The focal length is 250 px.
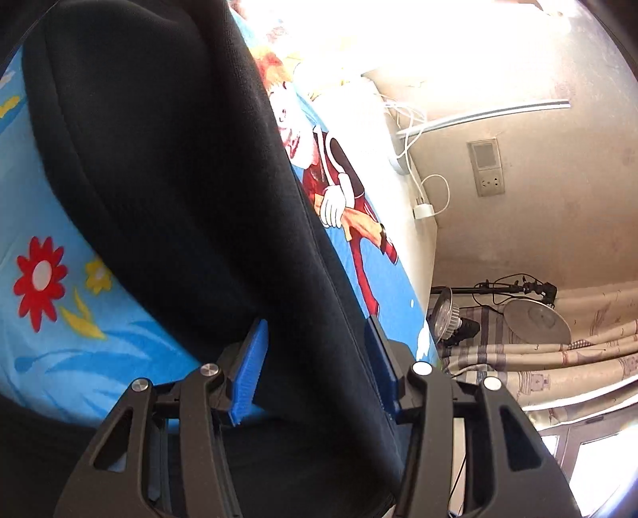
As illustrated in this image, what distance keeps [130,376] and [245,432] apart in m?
0.079

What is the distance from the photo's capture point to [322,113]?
286 mm

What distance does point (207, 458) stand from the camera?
0.127 feet

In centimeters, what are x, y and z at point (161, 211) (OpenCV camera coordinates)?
(-6.6, -2.1, 8.7)

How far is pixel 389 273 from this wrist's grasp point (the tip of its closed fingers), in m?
0.193

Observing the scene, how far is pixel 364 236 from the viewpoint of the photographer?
0.255 m

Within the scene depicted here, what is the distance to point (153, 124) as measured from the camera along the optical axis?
0.077 m

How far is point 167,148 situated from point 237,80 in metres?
0.042

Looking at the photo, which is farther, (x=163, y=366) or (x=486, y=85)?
(x=486, y=85)

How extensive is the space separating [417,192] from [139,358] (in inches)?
24.53

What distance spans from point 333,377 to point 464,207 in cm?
70.1

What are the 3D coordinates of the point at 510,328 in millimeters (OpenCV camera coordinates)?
(682, 236, 649)

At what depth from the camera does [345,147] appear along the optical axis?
12.32 inches

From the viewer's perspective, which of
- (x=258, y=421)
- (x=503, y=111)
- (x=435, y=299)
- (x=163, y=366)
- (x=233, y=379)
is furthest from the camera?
(x=435, y=299)

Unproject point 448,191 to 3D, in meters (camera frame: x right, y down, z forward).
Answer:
(0.372, -0.200, 0.611)

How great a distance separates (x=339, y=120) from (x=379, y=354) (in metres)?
0.331

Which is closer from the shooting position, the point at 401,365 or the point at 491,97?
the point at 401,365

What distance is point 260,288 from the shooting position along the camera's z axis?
0.104 m

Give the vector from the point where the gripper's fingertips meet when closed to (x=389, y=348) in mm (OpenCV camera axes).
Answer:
(27, -2, -45)

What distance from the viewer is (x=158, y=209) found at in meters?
0.086

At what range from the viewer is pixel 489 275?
0.774 meters

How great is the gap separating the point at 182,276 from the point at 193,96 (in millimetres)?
80

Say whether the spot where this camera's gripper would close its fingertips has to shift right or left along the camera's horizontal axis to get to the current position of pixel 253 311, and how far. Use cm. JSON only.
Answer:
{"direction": "left", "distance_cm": 2.9}

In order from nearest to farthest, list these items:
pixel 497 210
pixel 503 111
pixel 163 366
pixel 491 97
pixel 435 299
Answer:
pixel 163 366 < pixel 503 111 < pixel 491 97 < pixel 497 210 < pixel 435 299

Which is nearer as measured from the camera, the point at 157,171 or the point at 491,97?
the point at 157,171

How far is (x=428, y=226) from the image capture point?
617mm

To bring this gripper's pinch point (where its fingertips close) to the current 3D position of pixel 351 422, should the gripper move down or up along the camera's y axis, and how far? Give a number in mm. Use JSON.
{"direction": "down", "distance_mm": 54}
